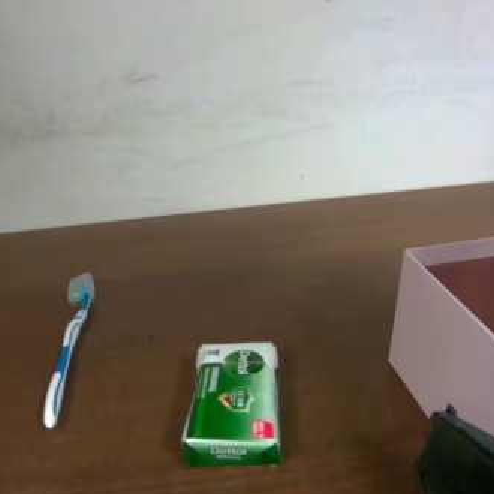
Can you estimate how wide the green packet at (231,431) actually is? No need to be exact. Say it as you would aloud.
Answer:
Fifty-two millimetres
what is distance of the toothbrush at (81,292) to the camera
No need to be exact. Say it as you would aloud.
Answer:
Four hundred sixty-two millimetres
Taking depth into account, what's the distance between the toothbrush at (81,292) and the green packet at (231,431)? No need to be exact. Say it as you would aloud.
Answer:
Two hundred thirty-four millimetres
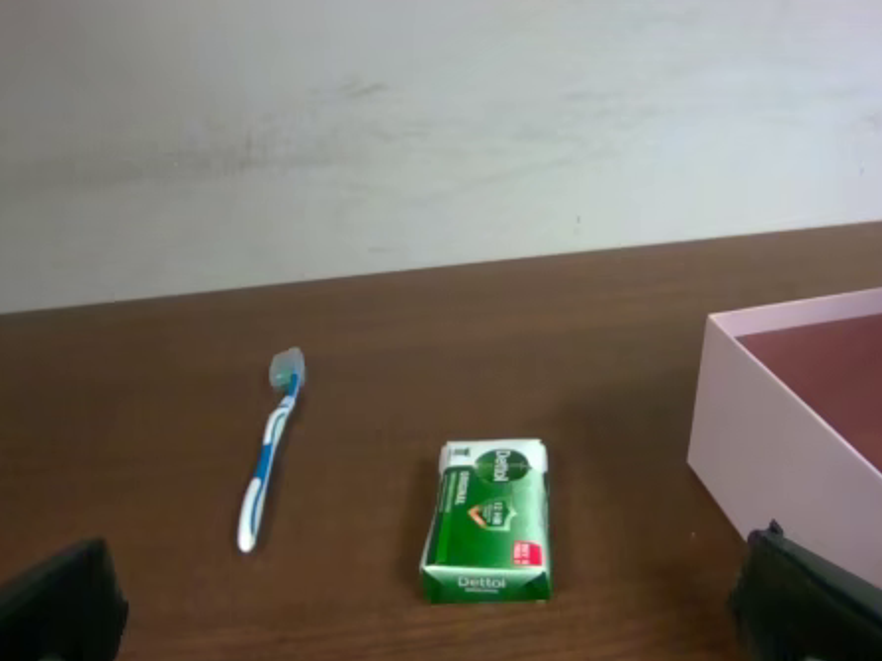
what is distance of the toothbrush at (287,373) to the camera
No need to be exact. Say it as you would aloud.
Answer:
Four hundred sixty-two millimetres
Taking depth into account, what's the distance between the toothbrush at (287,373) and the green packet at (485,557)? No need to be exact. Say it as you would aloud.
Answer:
Two hundred thirty-four millimetres
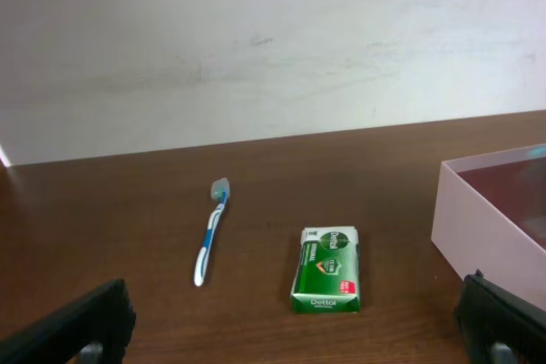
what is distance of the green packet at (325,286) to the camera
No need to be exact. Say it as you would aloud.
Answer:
Two hundred eighty-one millimetres
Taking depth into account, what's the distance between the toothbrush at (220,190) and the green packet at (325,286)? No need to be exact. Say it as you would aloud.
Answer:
Two hundred thirty-five millimetres
